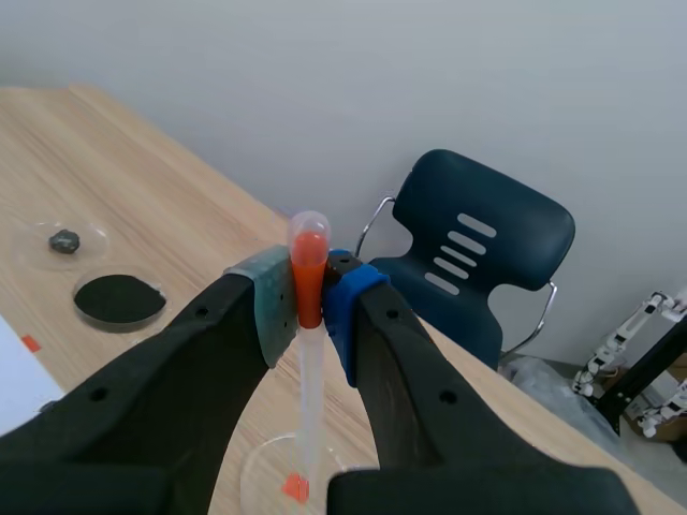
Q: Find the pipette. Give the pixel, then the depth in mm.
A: x=309, y=370, 126 mm
